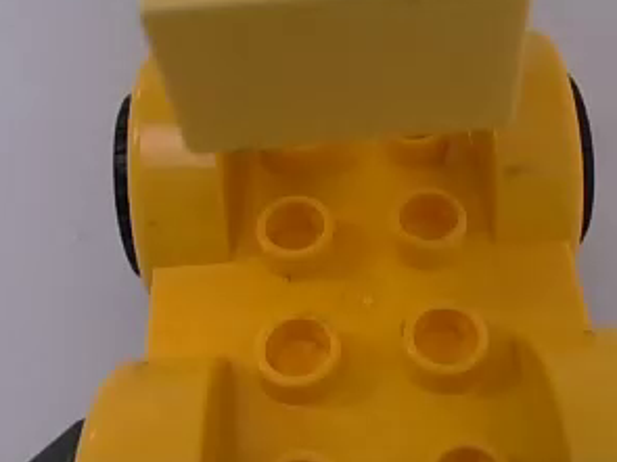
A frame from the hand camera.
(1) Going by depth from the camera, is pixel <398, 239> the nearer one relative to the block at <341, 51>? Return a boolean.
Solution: False
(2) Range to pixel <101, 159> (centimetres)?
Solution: 13.8 centimetres
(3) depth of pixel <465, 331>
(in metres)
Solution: 0.092 metres
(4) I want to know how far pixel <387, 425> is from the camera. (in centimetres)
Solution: 8.9 centimetres
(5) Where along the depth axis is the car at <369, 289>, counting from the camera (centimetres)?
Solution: 9.9 centimetres
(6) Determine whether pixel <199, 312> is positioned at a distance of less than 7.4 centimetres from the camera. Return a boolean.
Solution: False
